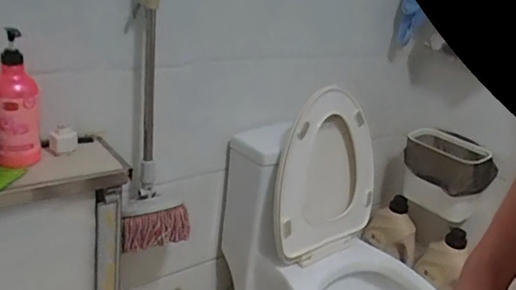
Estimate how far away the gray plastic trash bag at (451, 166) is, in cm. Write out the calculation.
Edge pixels: (406, 139), (497, 175)
Physical size: about 29.8 cm
Size in the image = sqrt((497 - 406)^2 + (175 - 139)^2) = 98 px
Focal length: about 470 px
Distance from the camera = focal length * physical size / size in the image = 470 * 29.8 / 98 = 142.9 cm
